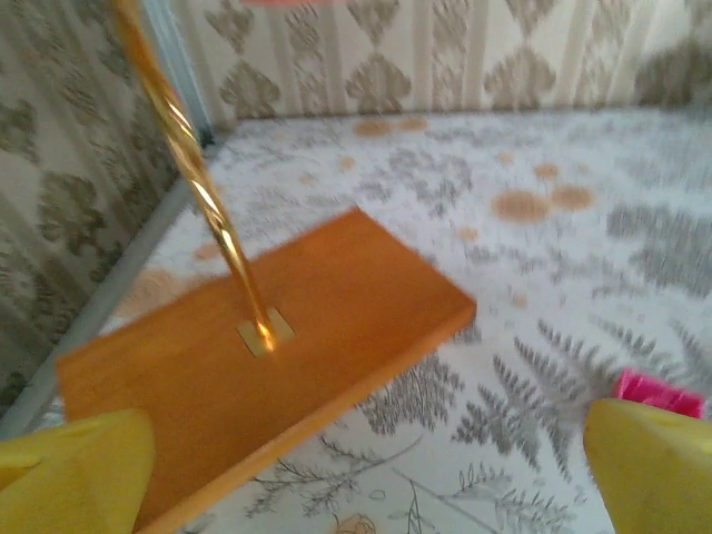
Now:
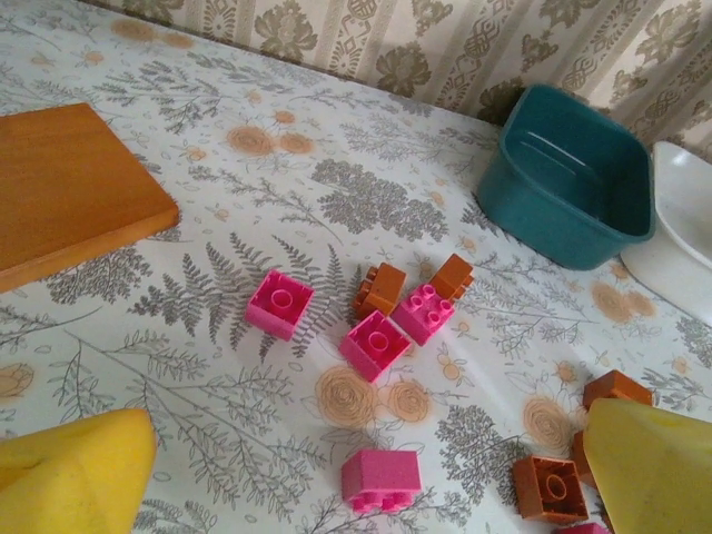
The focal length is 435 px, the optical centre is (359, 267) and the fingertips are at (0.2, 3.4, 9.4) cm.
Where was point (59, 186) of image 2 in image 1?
[354, 298]
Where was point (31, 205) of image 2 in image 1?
[335, 323]
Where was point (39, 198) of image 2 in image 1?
[340, 315]
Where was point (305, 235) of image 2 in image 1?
[631, 310]
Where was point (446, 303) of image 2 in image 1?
out of view
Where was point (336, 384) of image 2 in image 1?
out of view
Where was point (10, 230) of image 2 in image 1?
[325, 355]
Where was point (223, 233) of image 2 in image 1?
[528, 322]
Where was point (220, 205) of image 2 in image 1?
[513, 288]
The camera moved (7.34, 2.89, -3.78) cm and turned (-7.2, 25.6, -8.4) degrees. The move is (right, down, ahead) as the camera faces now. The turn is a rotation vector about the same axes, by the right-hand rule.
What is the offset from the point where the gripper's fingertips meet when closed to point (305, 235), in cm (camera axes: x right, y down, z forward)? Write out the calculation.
Same point in image 1: (631, 310)
Lens distortion: small
Corrected for the turn = (631, 310) rotated by (7.2, -25.6, 8.4) degrees = (404, 273)
Parallax in x = 404 − 305 = 99 px
Pixels from centre = 404 − 359 = 45 px
Depth = (focal length × move right − pixels from centre × move ahead) ÷ parallax = (435 × 7.34 − 45 × (-3.78)) ÷ 99 = (3192.9 − (-170.1)) ÷ 99 = 3363 ÷ 99 = 34.0 cm
Right of the camera = (x − centre x) × depth ÷ focal length = (305 − 359) × 34.0 ÷ 435 = -4.2 cm
Down from the camera = (y − centre y) × depth ÷ focal length = (235 − 267) × 34.0 ÷ 435 = -2.5 cm
From the fingertips = (right, down, depth) − fingertips = (-4.2, -2.5, 34.0) − (0.2, 3.4, 9.4) = (-4.4, -5.9, 24.6) cm
Would closing now pinch that exact spot? no
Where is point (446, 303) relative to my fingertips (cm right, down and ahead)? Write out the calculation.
Same point in image 1: out of view, so can't triangulate
Estimated depth ≈ 30.8 cm
Right of the camera = (x − centre x) × depth ÷ focal length = (446 − 359) × 30.8 ÷ 435 = 6.2 cm
Down from the camera = (y − centre y) × depth ÷ focal length = (303 − 267) × 30.8 ÷ 435 = 2.5 cm
From the fingertips = (right, down, depth) − fingertips = (6.2, 2.5, 30.8) − (0.2, 3.4, 9.4) = (6.0, -0.9, 21.4) cm
Would closing now pinch that exact spot? no
